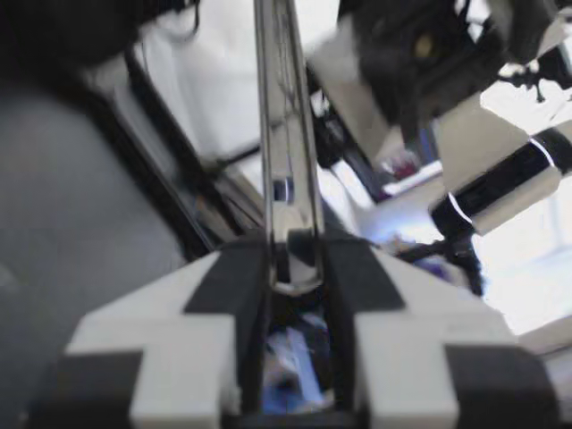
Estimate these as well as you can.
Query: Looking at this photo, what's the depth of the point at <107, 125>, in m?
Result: 0.724 metres
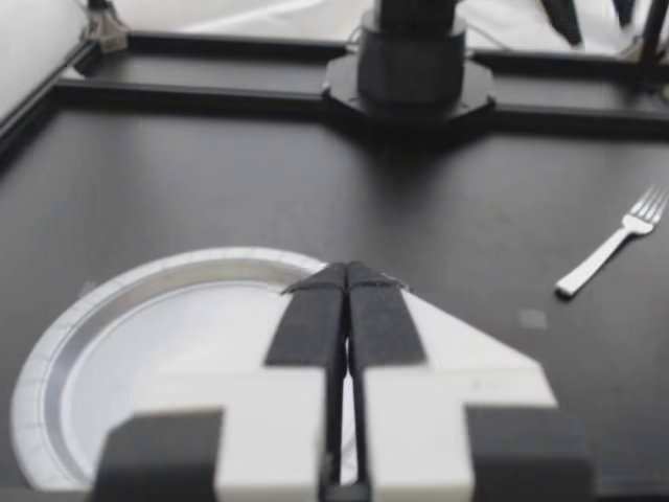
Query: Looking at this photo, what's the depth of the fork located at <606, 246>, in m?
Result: 0.567 metres
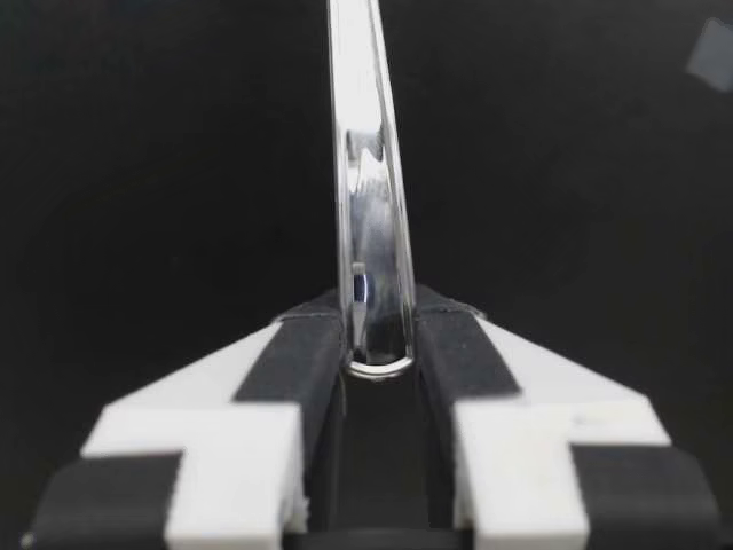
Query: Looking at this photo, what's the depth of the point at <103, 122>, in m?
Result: 0.196 metres
